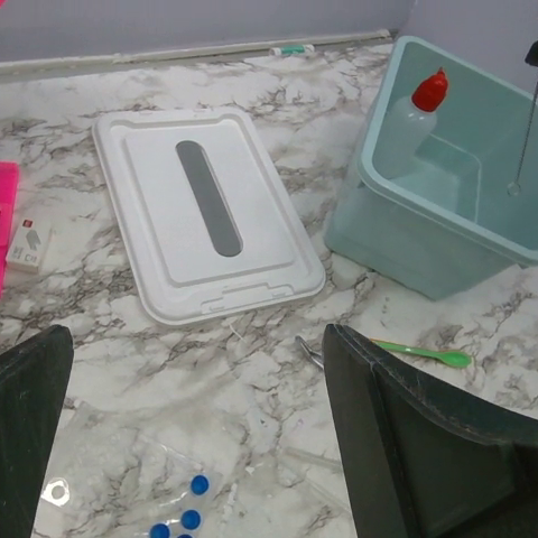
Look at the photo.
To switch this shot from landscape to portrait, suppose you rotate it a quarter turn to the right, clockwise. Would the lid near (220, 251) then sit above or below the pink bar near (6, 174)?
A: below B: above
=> A
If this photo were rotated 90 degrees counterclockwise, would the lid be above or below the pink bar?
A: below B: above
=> B
